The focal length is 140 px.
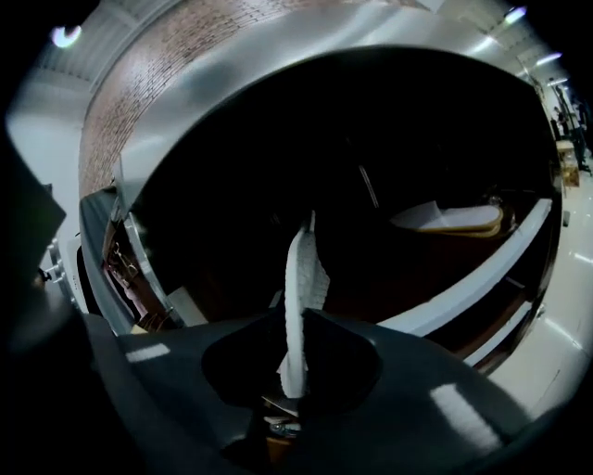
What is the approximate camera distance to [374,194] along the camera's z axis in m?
0.434

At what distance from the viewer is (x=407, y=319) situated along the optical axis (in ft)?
0.383

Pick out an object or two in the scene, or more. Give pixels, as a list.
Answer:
- white slipper (301, 261)

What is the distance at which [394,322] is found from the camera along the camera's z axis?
12.3 cm

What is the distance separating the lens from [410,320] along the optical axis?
11.3cm
